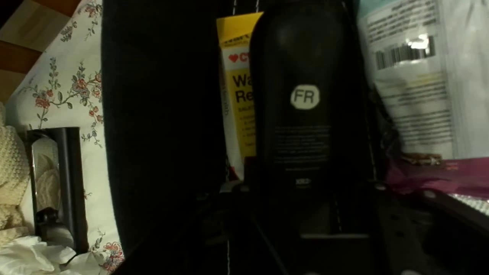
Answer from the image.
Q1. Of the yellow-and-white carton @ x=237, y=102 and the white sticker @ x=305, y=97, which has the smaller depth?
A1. Looking at the yellow-and-white carton @ x=237, y=102 and the white sticker @ x=305, y=97, the camera sits closer to the white sticker.

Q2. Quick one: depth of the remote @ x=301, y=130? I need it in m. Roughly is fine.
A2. The z-distance from the camera to the remote @ x=301, y=130 is 0.14m.

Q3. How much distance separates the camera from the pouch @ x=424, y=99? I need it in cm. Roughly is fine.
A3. The range from the camera to the pouch @ x=424, y=99 is 13cm.

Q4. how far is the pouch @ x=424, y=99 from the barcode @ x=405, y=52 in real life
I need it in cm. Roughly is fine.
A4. The real-world distance between the barcode @ x=405, y=52 and the pouch @ x=424, y=99 is approximately 2cm.

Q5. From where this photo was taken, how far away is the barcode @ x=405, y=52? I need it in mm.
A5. The barcode @ x=405, y=52 is at a depth of 124mm.

